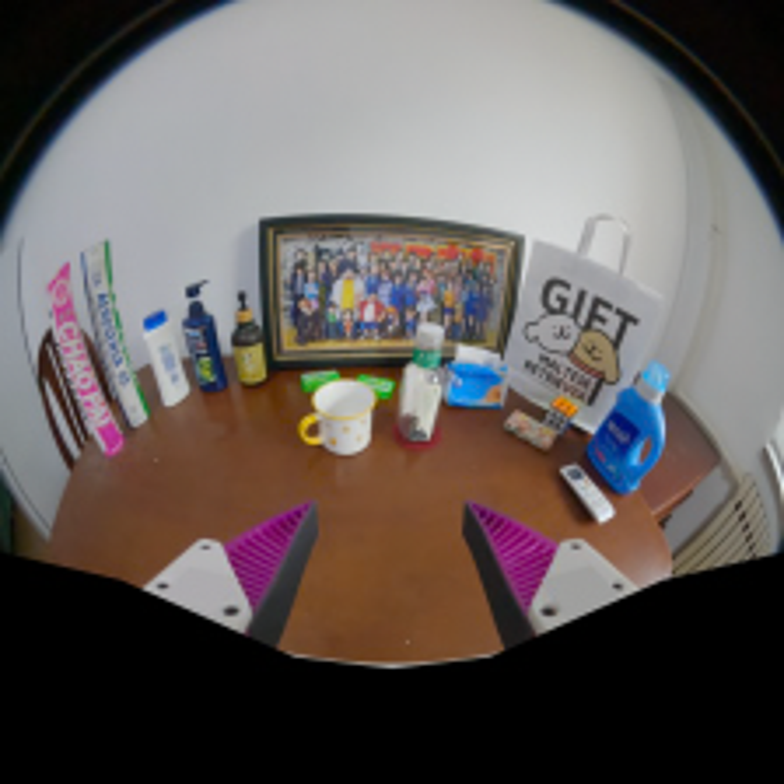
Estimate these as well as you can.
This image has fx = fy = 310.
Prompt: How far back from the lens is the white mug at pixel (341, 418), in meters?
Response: 0.428 meters

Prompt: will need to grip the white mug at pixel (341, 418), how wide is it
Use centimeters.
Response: 8.3 centimeters

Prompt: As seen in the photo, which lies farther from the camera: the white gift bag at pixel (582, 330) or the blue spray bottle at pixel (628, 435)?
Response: the white gift bag

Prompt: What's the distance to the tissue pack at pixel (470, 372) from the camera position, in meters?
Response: 0.588 meters

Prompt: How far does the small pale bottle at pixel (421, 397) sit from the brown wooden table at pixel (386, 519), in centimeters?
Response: 18.7 centimeters

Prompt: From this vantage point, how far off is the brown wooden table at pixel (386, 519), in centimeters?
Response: 39.7 centimeters

